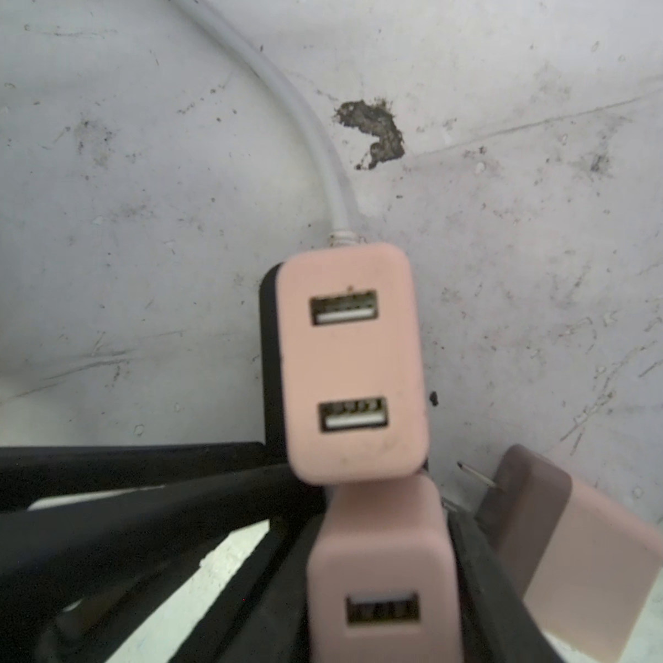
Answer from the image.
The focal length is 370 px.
<question>Considering only the image, should the loose pink plug near (579, 563) be slid left or right to align with the gripper?</question>
<answer>left</answer>
<question>I need the gripper to get closer to the loose pink plug near (579, 563). In the image, should it go down or up?</question>
<answer>down</answer>
